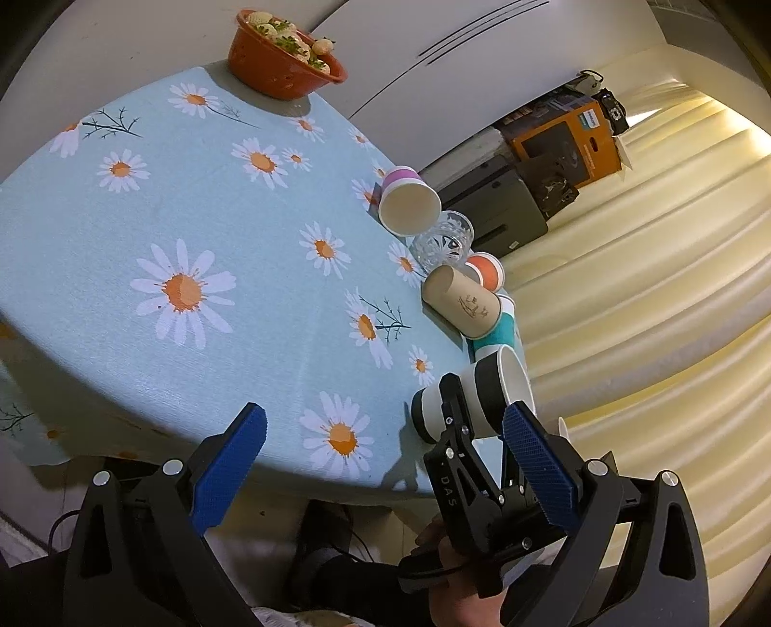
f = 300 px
If someone wrongly assumed the brown paper cup at (470,307) and the black-banded paper cup at (494,382) were equally far from the camera, would they underestimate or overestimate how big the black-banded paper cup at (494,382) is compared with the brown paper cup at (470,307)? overestimate
In a camera coordinate system whose z axis points into the scene, would the brown paper cup at (470,307) sit at a lower z than the black-banded paper cup at (494,382)? no
